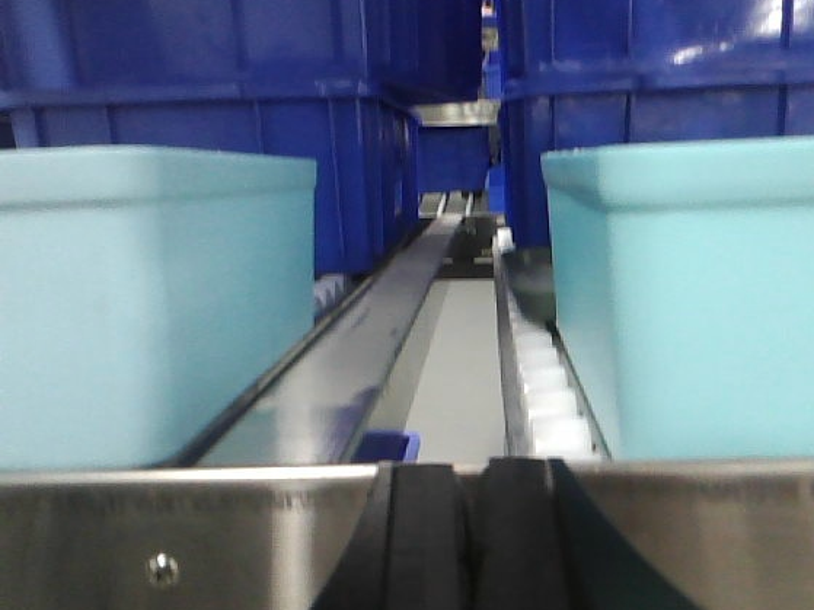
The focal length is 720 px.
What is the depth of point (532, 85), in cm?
62.8
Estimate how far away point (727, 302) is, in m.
0.234
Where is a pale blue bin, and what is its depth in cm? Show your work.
Position in the image: (156, 265)
Edges: (157, 149), (157, 460)
Apparent size = 460 - 149 = 311 px
Physical size ≈ 10.9 cm
Depth = focal length × physical size / apparent size = 720 × 10.9 / 311 = 25.2 cm
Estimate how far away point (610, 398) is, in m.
0.258
